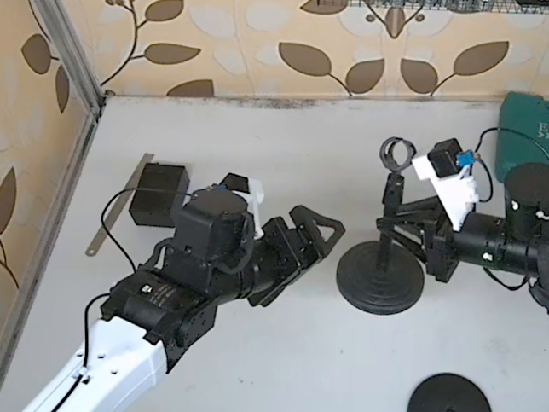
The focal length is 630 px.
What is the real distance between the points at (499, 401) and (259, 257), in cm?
42.3
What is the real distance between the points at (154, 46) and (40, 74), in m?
0.20
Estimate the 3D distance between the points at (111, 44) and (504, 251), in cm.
86.0
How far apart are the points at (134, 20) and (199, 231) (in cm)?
67.8
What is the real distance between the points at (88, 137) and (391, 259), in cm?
74.5
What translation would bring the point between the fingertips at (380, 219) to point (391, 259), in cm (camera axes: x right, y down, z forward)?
1.6, 5.4, 4.3
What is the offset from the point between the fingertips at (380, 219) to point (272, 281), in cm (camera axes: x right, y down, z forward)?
-12.0, 6.2, -6.2
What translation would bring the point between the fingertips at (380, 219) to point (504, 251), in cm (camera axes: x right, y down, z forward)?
12.7, 2.6, -8.3
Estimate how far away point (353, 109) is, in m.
1.22
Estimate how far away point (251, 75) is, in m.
1.23
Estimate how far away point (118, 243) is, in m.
0.66
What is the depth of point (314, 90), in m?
1.24
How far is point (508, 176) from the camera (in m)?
0.62
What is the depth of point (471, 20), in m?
1.12
